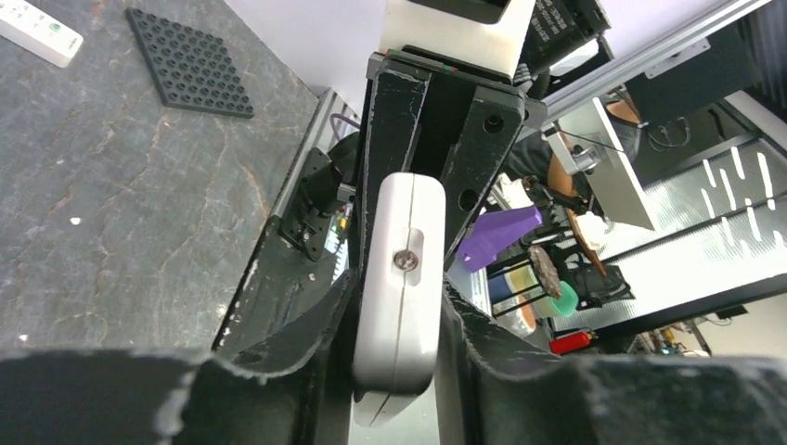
Measured sideways from the fingers, the position of the short white plastic remote control at <31, 28> is 12 inches left.
Only counting the approach direction, the short white plastic remote control at <31, 28> is forward of the fingertip plane by 11 inches.
